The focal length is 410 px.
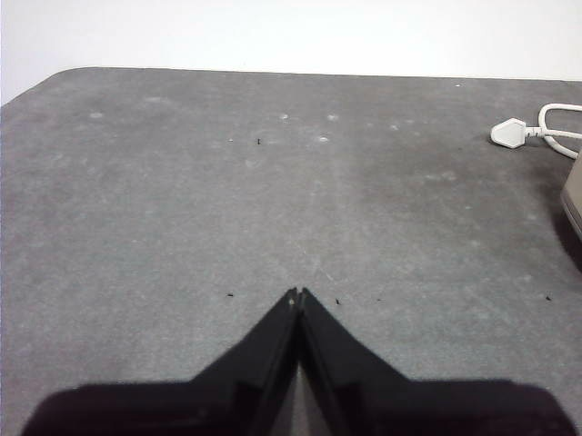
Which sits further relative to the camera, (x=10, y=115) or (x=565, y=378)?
(x=10, y=115)

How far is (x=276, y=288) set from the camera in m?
0.28

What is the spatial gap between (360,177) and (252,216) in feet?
0.40

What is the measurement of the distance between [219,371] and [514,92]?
0.70m

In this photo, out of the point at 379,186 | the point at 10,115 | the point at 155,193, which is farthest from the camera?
the point at 10,115

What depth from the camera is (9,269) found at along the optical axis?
28.3 centimetres

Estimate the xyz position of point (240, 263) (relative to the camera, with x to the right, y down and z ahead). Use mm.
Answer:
(-41, 33, 296)

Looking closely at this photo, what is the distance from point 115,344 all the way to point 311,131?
1.088 feet

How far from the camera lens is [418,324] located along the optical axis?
0.26 metres

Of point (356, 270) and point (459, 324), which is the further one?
point (356, 270)

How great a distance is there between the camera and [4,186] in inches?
14.42

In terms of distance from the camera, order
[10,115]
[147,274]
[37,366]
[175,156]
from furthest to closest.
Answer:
[10,115] > [175,156] > [147,274] > [37,366]

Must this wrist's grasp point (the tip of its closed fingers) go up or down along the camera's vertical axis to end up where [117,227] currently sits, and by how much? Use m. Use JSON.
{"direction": "up", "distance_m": 0.023}

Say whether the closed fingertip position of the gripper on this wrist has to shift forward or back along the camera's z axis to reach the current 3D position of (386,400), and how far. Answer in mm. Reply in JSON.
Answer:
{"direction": "back", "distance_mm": 70}

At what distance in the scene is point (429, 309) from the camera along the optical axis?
0.27 metres

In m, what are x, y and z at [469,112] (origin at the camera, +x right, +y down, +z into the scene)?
(0.234, -0.145, 0.566)

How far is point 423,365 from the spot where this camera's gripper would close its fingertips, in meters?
0.14

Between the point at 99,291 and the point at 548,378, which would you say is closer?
the point at 548,378

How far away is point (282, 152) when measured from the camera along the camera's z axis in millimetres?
442

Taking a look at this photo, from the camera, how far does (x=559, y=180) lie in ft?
1.37

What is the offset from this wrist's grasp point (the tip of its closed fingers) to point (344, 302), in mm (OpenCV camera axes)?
(29, 26, 147)

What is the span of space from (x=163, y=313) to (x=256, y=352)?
0.19 metres

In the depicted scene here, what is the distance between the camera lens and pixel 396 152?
1.489ft

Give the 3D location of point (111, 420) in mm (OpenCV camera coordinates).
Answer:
(-23, 25, 52)

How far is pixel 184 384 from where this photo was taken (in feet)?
0.19

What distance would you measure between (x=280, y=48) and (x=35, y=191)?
444 mm

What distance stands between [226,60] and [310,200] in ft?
1.34
